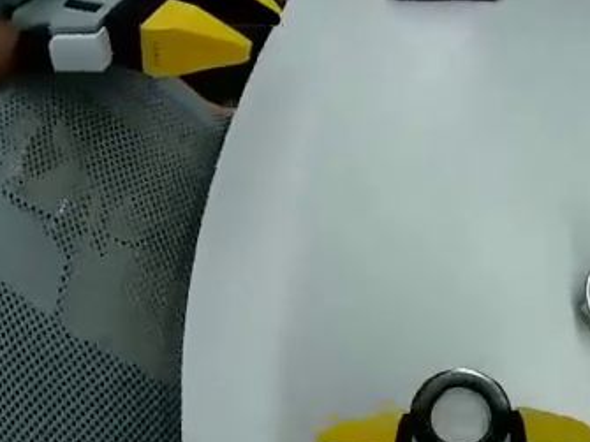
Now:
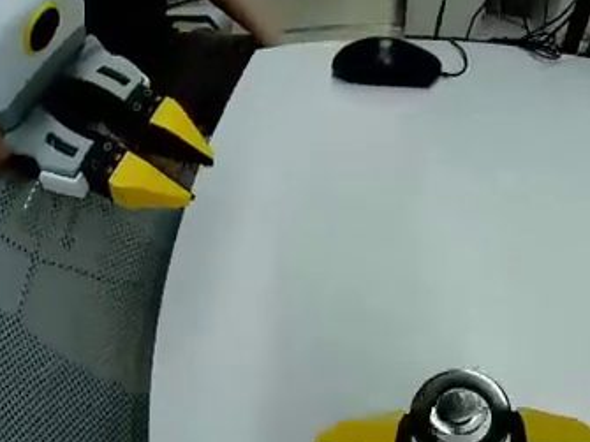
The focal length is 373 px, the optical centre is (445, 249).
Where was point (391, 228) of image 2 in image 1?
[493, 115]
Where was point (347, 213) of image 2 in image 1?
[437, 105]
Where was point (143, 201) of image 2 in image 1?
[182, 62]
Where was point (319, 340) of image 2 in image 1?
[424, 243]
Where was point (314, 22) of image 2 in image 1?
hidden
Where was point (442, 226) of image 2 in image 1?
[551, 113]
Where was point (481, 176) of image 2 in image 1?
[577, 70]
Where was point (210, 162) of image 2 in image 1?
[275, 23]
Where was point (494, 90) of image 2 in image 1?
[561, 3]
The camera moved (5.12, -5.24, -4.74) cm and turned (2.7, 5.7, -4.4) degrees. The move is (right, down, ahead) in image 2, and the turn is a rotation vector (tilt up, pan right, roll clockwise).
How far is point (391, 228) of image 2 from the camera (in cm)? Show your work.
Match in image 1: (493, 115)
Lens distortion: too large to triangulate
Depth: about 26.3 cm
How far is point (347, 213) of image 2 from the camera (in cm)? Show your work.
Match in image 1: (437, 105)
Lens distortion: too large to triangulate
Depth: about 26.6 cm
